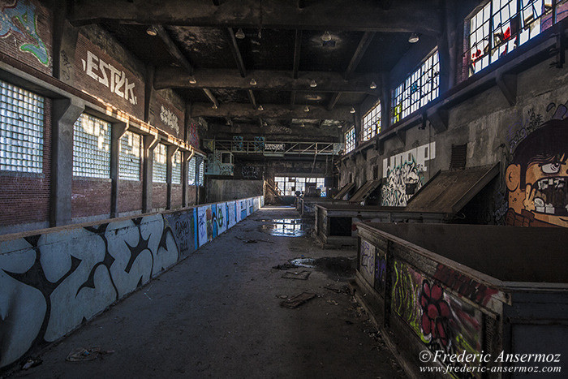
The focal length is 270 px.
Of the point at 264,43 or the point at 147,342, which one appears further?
the point at 264,43

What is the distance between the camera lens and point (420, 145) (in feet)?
32.7

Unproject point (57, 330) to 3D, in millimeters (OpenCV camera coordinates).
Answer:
(-2358, 1468, 2791)

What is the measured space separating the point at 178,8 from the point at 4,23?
168 inches

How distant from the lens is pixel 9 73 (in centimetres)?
634

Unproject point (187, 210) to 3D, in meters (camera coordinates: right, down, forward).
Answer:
(-2.38, 0.52, 6.64)

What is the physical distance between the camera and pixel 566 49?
4535mm

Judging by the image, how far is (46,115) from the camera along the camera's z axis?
25.9ft

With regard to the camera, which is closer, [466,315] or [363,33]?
[466,315]

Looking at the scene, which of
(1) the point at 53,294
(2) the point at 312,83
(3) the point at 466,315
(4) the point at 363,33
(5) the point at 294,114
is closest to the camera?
(3) the point at 466,315

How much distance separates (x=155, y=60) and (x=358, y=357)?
14739mm

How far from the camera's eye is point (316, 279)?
199 inches

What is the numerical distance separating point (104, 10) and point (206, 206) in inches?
271

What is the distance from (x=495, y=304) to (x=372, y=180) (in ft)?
45.9

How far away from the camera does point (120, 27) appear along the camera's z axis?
33.8ft

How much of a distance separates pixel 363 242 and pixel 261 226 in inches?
334

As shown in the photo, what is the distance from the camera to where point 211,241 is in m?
8.38

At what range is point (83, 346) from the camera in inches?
107

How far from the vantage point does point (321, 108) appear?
64.6 ft

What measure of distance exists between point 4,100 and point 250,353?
871cm

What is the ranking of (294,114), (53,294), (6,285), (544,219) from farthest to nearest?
(294,114) → (544,219) → (53,294) → (6,285)

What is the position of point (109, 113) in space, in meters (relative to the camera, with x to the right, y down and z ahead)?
(-6.55, -2.87, 10.10)

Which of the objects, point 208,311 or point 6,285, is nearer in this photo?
point 6,285
